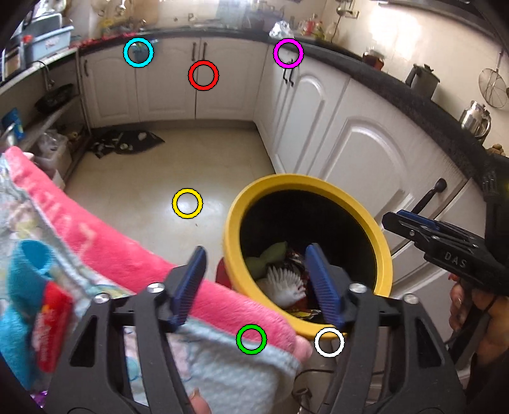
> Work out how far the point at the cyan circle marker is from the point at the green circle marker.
It's about 1.280 metres.
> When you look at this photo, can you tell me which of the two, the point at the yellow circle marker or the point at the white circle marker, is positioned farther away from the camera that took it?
Looks like the point at the yellow circle marker.
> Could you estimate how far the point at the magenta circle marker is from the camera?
0.726 metres.
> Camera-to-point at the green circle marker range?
Around 0.129 metres.
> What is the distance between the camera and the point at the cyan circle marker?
Looks like 0.705 metres.
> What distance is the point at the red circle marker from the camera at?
Roughly 1.013 metres.
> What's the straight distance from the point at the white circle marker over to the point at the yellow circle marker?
It's about 0.854 metres.
